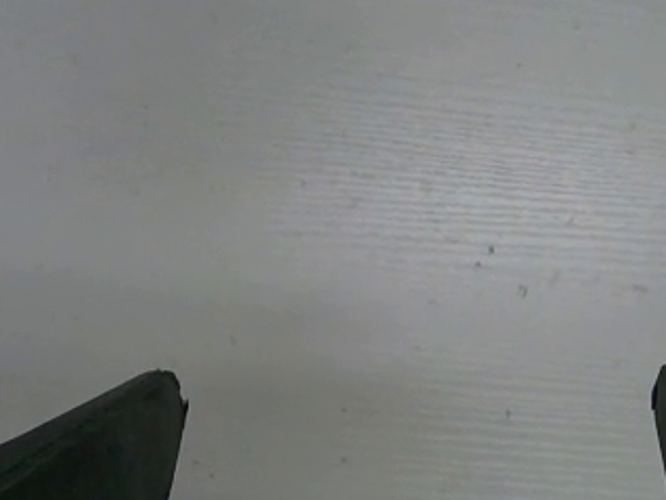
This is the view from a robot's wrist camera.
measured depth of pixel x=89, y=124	28.8cm
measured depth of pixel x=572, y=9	29.1cm
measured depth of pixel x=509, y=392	28.9cm
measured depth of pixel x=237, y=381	28.7cm
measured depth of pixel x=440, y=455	28.8cm
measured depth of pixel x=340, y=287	28.9cm
